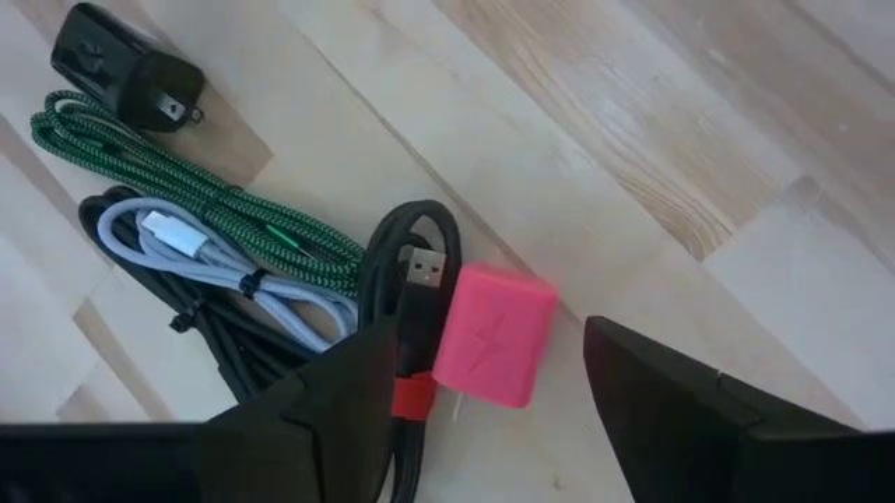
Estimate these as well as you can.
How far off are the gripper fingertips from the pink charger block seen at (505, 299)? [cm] 3.2 cm.
